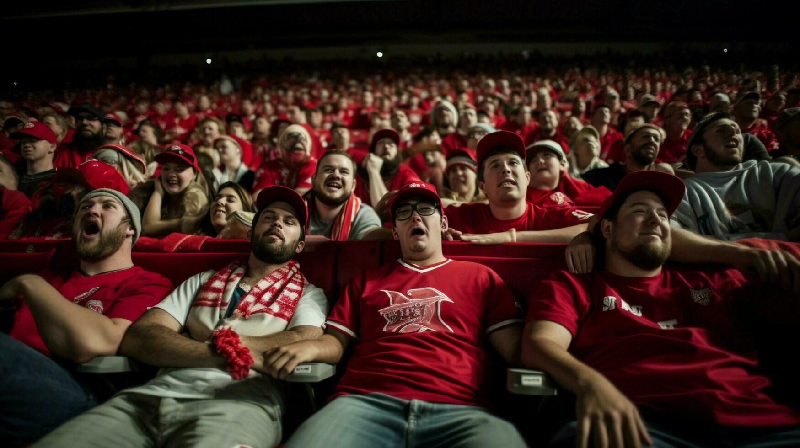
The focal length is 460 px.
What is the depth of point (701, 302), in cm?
116.6
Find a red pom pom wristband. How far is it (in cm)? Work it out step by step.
Pixel: (233, 352)
Endpoints: (219, 329), (246, 377)
Size in pixels = √((246 − 219)² + (377 − 329)²) = 55 px
Real size ≈ 13.8 cm
Depth = focal length × real size ÷ size in pixels = 460 × 13.8 ÷ 55 = 115.4 cm
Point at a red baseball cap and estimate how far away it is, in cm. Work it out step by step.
Pixel: (649, 183)
Endpoints: (603, 201), (685, 185)
Size in pixels = √((685 − 603)² + (201 − 185)²) = 84 px
Real size ≈ 23.6 cm
Depth = focal length × real size ÷ size in pixels = 460 × 23.6 ÷ 84 = 129.2 cm
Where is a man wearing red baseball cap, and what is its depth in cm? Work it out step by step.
Pixel: (510, 201)
Endpoints: (478, 173), (568, 241)
Size in pixels = √((568 − 478)² + (241 − 173)²) = 113 px
Real size ≈ 43.5 cm
Depth = focal length × real size ÷ size in pixels = 460 × 43.5 ÷ 113 = 177.1 cm
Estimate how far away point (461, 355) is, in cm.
120.2
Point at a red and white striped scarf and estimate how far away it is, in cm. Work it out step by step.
Pixel: (251, 305)
Endpoints: (189, 314), (305, 282)
Size in pixels = √((305 − 189)² + (314 − 282)²) = 120 px
Real size ≈ 36.0 cm
Depth = focal length × real size ÷ size in pixels = 460 × 36.0 ÷ 120 = 138.0 cm
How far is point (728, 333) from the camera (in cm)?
111.9
